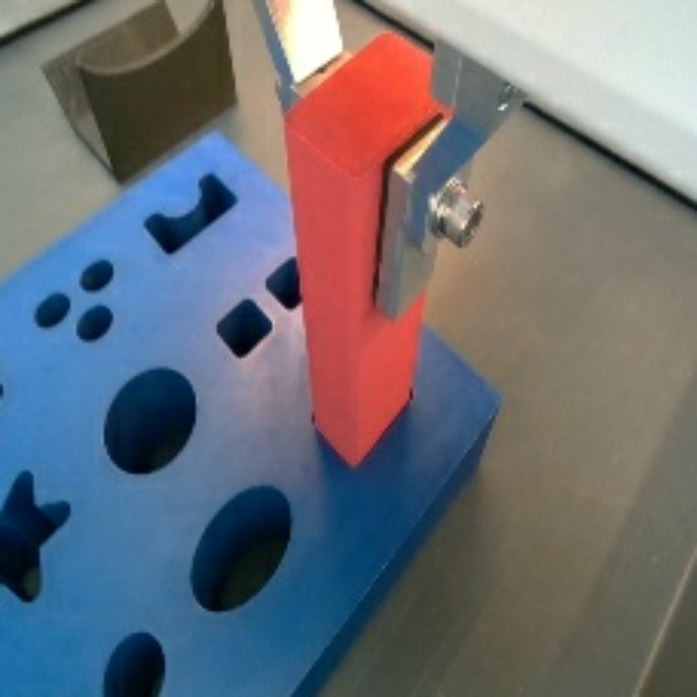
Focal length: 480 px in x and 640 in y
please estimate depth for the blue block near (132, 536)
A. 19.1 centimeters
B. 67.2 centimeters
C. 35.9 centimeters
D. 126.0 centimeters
A.
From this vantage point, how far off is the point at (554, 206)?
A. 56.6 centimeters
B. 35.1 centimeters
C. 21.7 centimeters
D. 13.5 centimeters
B.
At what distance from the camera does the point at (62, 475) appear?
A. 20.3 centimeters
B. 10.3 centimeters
A.
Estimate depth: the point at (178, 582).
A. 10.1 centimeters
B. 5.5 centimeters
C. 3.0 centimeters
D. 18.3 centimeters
D.
